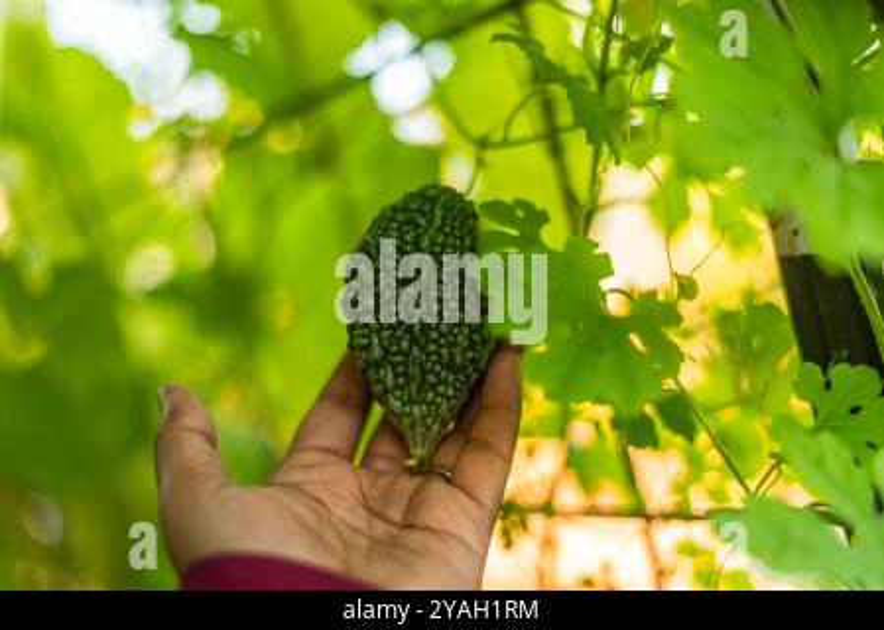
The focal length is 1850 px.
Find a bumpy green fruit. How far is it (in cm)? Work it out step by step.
Location: (422, 347)
Opposite edges: (418, 467), (428, 186)
Apparent size = sqrt((428 - 418)**2 + (467 - 186)**2) = 281 px
Real size ~ 11.5 cm
Depth = focal length * real size / apparent size = 1850 * 11.5 / 281 = 75.7 cm
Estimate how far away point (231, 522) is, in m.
0.67
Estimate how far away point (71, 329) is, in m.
1.02
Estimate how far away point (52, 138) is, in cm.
112.1
